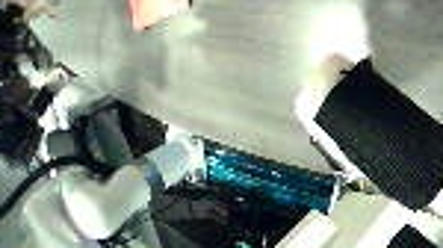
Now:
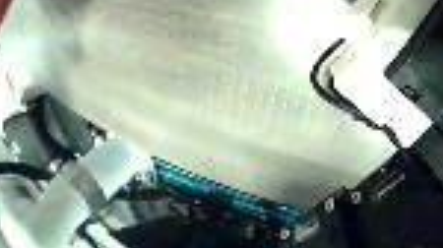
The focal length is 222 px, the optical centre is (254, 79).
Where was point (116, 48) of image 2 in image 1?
[202, 62]
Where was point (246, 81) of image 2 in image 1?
[292, 78]
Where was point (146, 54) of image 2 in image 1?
[225, 65]
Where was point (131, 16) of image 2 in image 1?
[217, 41]
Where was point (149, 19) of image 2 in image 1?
[230, 43]
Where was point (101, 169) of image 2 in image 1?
[165, 163]
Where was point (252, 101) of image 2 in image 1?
[296, 91]
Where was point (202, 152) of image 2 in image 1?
[259, 132]
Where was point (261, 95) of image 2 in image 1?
[301, 87]
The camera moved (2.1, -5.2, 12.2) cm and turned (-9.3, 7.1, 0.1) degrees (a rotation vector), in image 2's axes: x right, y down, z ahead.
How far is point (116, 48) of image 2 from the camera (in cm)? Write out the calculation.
In image 1: (202, 62)
Lens distortion: too large to triangulate
Depth ≈ 22.1 cm
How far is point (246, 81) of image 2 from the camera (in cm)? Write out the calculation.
In image 1: (292, 78)
Lens distortion: small
Without the rotation = (292, 78) rotated by (9.3, -7.1, -0.1) degrees = (264, 42)
Parallax in y = 42 - 81 = -39 px
Pixels from centre = 42 - 79 = -37 px
Depth = (focal length · move down - pixels from centre · move ahead) / parallax = (222 · (-5.2) - (-37) · 12.2) / (-39) = (-1154.4 - (-451.4)) / (-39) = -703 / (-39) = 18.0 cm
